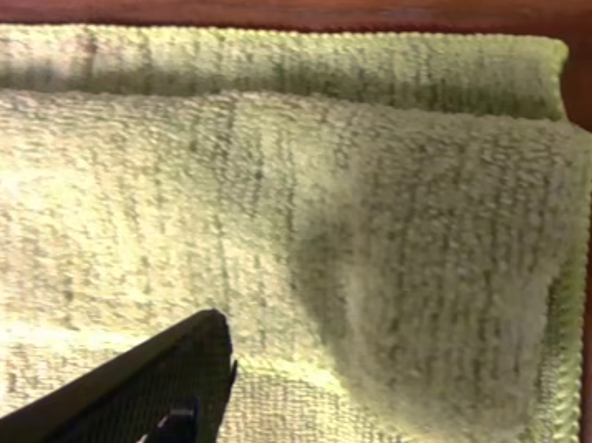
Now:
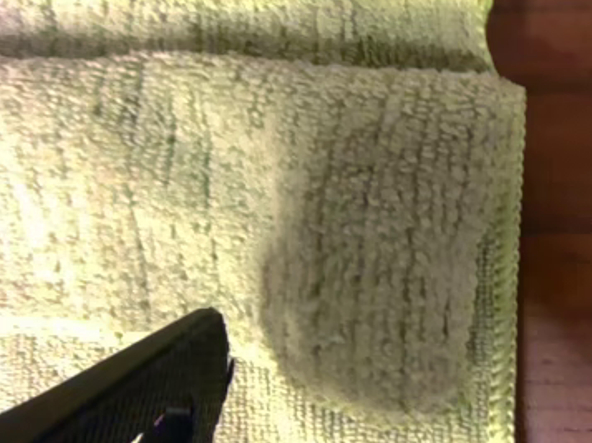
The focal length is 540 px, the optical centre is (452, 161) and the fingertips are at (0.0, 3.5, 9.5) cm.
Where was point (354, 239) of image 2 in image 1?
[434, 279]
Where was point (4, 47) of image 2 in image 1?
[105, 82]
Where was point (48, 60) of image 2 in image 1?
[150, 98]
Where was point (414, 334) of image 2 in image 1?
[487, 372]
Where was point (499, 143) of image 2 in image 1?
[573, 190]
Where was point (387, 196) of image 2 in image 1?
[466, 239]
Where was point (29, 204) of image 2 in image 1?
[125, 230]
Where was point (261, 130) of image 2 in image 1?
[345, 170]
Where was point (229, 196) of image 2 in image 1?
[311, 231]
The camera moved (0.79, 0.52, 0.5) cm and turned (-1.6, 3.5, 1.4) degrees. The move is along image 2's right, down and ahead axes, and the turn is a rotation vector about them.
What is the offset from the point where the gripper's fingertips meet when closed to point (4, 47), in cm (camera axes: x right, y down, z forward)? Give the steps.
Match in image 1: (105, 82)
Lens distortion: small
With the camera's turn undone = (105, 82) rotated by (1.6, -3.5, -1.4) degrees = (53, 72)
Parallax in x = 53 − 4 = 49 px
Pixels from centre = 53 − 452 = -399 px
Depth = (focal length × move right − pixels from centre × move ahead) ÷ parallax = (540 × 0.79 − (-399) × 0.5) ÷ 49 = (426.6 − (-199.5)) ÷ 49 = 626.1 ÷ 49 = 12.8 cm
Right of the camera ≈ -10.8 cm
Down from the camera ≈ -2.8 cm
Offset = (right, down, depth) − fingertips = (-10.8, -2.8, 12.8) − (0.0, 3.5, 9.5) = (-10.8, -6.3, 3.3) cm
Between the fingers? no
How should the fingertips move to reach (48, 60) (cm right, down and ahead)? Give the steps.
Match in image 1: (150, 98)
Lens distortion: small
With the camera's turn undone = (150, 98) rotated by (1.6, -3.5, -1.4) degrees = (102, 88)
Parallax in x = 102 − 48 = 54 px
Pixels from centre = 102 − 452 = -350 px
Depth = (focal length × move right − pixels from centre × move ahead) ÷ parallax = (540 × 0.79 − (-350) × 0.5) ÷ 54 = (426.6 − (-175)) ÷ 54 = 601.6 ÷ 54 = 11.1 cm
Right of the camera = (x − centre x) × depth ÷ focal length = (48 − 452) × 11.1 ÷ 540 = -8.3 cm
Down from the camera = (y − centre y) × depth ÷ focal length = (60 − 161) × 11.1 ÷ 540 = -2.1 cm
Offset = (right, down, depth) − fingertips = (-8.3, -2.1, 11.1) − (0.0, 3.5, 9.5) = (-8.3, -5.6, 1.6) cm
Between the fingers? no
